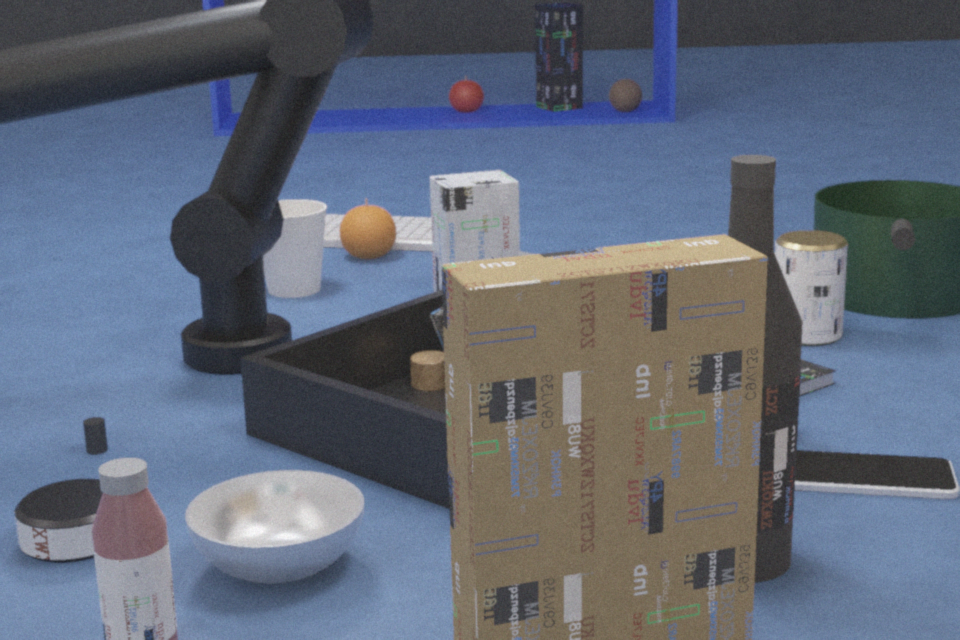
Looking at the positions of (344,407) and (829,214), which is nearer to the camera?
(344,407)

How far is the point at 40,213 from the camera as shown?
2172 mm

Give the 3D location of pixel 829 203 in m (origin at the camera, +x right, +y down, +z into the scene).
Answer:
(0.421, -0.140, 1.714)

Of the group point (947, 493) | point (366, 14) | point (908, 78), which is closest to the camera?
point (947, 493)

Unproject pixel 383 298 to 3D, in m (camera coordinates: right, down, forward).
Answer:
(-0.116, -0.026, 1.707)

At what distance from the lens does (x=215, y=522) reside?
108.0 cm

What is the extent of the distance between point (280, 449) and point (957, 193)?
35.40 inches

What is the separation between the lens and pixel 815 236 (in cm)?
150.8

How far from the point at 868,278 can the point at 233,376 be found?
2.319 ft

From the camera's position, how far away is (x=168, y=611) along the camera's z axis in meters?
0.933

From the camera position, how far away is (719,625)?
2.994 feet

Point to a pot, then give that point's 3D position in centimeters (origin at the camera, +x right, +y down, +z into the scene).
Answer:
(885, 267), at (44.9, -5.8, 157.5)

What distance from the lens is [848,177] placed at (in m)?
2.280

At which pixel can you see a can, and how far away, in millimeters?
(815, 281), 1479 millimeters

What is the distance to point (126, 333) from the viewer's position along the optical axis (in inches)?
63.07

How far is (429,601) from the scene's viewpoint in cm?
100.6

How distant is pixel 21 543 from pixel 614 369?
1.688 ft

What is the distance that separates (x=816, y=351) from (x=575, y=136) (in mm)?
1250

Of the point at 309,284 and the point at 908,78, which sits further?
the point at 908,78
